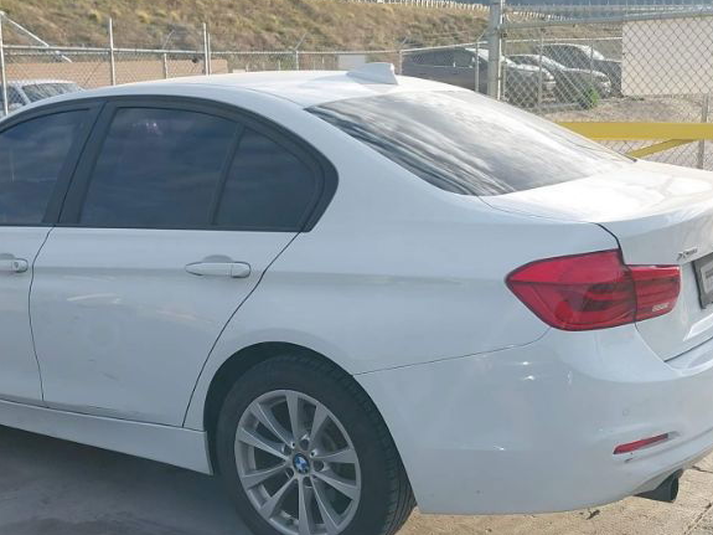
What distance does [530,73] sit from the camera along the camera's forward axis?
13290 millimetres

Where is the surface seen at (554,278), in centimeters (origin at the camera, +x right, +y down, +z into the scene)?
(58, 3, 320)

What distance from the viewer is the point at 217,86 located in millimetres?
4198

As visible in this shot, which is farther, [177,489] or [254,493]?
[177,489]

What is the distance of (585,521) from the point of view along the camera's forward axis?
4123 mm

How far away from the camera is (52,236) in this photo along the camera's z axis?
14.2 ft

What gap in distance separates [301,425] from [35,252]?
144 centimetres

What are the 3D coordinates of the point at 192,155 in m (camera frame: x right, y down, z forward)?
(-0.62, -0.42, 4.08)

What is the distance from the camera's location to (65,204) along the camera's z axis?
4363mm

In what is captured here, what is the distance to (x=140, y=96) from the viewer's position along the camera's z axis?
4321mm

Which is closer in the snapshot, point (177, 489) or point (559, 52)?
point (177, 489)

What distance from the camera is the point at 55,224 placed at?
4.35 metres

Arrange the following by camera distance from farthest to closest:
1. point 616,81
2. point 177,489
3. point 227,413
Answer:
1. point 616,81
2. point 177,489
3. point 227,413

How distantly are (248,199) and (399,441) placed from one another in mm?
1061

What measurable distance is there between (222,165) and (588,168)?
1364 millimetres

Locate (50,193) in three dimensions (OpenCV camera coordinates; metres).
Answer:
(-1.26, -0.31, 4.44)

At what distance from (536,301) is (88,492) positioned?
2.25 meters

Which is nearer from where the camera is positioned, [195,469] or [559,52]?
[195,469]

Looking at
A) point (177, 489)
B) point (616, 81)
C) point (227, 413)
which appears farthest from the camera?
point (616, 81)

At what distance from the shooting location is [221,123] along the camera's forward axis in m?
4.04

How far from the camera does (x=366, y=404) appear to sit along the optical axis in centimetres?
346

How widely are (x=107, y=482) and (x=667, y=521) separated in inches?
91.0

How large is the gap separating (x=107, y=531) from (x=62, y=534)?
17 cm
